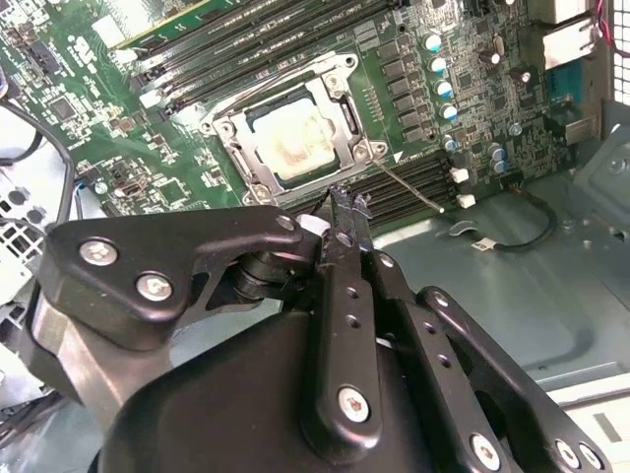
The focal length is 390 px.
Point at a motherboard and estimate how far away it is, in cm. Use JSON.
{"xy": [209, 103], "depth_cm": 23.1}
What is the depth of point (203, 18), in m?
0.194
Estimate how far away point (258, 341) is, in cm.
7.4
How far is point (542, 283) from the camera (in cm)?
20.2
